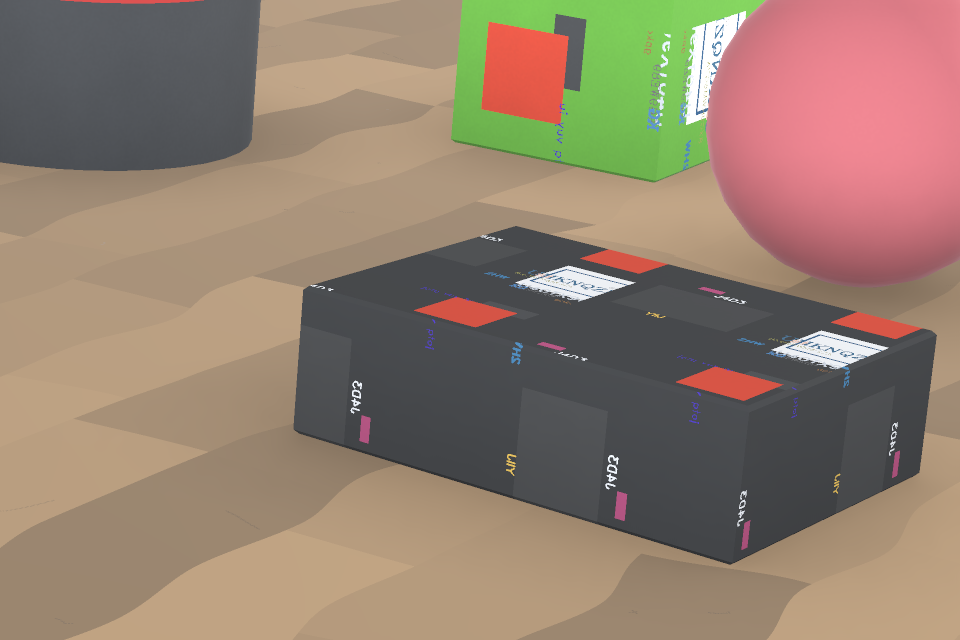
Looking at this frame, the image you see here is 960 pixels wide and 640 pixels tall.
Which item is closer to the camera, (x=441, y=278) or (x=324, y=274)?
(x=441, y=278)

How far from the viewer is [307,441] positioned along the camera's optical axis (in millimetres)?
595

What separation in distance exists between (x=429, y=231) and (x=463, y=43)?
9.4 cm

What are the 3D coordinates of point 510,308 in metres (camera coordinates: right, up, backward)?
(0.005, 0.002, -0.587)

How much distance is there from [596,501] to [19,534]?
0.098 m

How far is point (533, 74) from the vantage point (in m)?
0.817

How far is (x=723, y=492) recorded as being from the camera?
548 millimetres

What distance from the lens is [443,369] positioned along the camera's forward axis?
1.891ft

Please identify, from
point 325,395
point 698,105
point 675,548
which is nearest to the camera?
point 675,548

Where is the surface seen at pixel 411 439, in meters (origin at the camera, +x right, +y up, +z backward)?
(-0.012, -0.021, -0.583)

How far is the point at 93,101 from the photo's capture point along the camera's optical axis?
2.522 ft

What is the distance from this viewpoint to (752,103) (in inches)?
27.64

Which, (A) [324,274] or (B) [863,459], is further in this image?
(A) [324,274]

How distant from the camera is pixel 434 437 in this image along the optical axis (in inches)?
22.84

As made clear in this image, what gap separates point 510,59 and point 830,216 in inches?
5.70

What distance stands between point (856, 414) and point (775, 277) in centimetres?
15.8

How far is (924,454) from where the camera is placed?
2.027 ft
